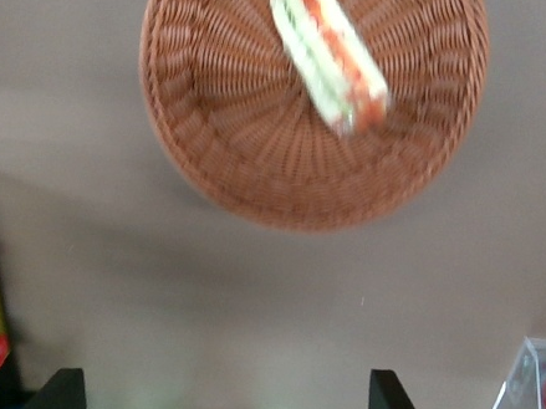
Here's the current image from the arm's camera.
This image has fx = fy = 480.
sensor-to-pixel (218, 157) distance: 47.9 centimetres
relative depth the basket @ (203, 105) wrt pixel (291, 26): 8.0 centimetres
range to pixel (397, 298): 56.4 centimetres
spatial distance pixel (234, 134) to the basket @ (203, 105): 4.2 centimetres
direct distance pixel (397, 298)–pixel (218, 157): 26.8 centimetres
pixel (205, 143) camera depth: 47.5 centimetres
